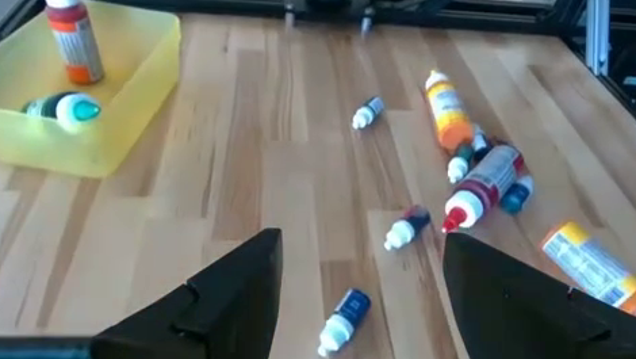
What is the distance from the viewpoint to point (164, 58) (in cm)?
42.7

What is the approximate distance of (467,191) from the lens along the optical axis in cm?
36.5

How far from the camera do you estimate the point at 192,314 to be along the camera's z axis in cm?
6.4

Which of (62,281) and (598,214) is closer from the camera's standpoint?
(62,281)

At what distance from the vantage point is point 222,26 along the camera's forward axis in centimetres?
58.3

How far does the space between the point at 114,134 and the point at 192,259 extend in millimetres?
123

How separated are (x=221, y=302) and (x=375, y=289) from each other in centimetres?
27.1

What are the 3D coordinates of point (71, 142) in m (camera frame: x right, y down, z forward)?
(-0.189, -0.028, 0.340)

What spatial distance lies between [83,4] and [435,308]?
40.5cm

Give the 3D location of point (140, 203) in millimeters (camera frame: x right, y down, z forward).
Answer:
(-145, 20, 363)

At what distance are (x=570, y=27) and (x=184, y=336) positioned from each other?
0.762 meters

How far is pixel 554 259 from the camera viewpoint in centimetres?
34.7

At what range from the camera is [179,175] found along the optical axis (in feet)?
1.277

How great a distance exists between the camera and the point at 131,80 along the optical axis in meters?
0.370

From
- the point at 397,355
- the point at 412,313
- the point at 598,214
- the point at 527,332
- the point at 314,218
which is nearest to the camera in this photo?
the point at 527,332

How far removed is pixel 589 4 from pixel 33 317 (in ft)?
2.413

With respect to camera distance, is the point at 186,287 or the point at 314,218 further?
the point at 314,218

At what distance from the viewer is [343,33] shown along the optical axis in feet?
1.986

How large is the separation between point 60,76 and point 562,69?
2.040 ft

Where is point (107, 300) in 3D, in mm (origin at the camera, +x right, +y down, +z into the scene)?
(-143, 82, 301)

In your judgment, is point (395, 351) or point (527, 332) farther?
point (395, 351)

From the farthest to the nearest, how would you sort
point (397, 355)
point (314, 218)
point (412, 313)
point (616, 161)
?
point (616, 161) > point (314, 218) > point (412, 313) > point (397, 355)

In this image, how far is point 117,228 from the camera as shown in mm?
343
